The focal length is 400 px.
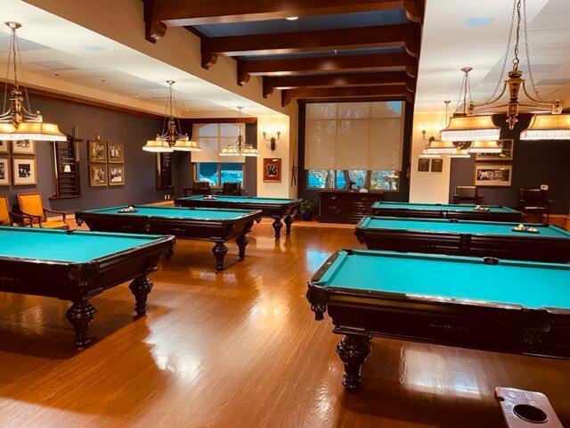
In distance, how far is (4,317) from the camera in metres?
3.98

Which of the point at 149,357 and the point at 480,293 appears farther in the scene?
the point at 149,357

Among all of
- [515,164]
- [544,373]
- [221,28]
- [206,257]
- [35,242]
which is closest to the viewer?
[544,373]

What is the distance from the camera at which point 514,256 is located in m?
4.22

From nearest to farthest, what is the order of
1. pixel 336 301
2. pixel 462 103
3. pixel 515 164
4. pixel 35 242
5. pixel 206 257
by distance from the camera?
1. pixel 336 301
2. pixel 35 242
3. pixel 206 257
4. pixel 462 103
5. pixel 515 164

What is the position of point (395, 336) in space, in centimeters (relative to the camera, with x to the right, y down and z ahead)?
(68, 75, 245)

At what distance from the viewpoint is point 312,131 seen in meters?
11.6

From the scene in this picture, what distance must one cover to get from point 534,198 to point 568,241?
258 inches

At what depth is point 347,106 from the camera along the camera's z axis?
36.8ft

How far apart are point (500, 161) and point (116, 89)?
9.41m

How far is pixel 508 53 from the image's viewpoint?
5.12 meters

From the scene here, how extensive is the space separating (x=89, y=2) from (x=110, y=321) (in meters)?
3.10

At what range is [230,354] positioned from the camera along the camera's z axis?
3.25m

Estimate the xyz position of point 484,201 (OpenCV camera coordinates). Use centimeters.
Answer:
(526, -34, 1049)

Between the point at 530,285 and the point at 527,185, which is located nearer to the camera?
the point at 530,285

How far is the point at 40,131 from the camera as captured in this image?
3.87m

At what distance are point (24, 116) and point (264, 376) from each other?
7.11 m

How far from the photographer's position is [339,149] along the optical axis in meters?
11.3

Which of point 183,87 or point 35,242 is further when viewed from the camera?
point 183,87

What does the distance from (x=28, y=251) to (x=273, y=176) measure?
25.4ft

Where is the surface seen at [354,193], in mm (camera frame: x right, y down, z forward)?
(1873, -537, 10680)

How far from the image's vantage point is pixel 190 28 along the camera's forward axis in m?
5.64

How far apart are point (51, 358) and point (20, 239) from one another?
1.57 metres
